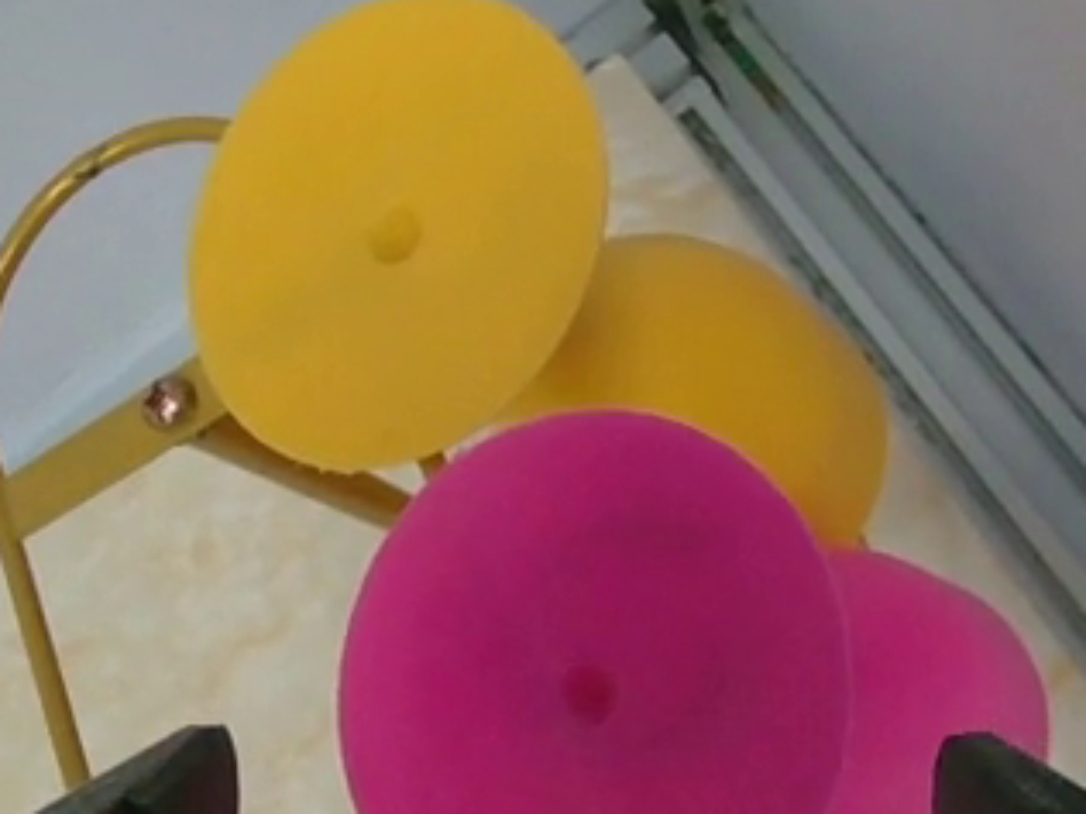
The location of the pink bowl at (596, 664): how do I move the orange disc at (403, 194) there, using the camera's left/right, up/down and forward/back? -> 29 millimetres to the right, 69 millimetres down, 24 millimetres back
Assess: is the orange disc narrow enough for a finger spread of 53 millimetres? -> no
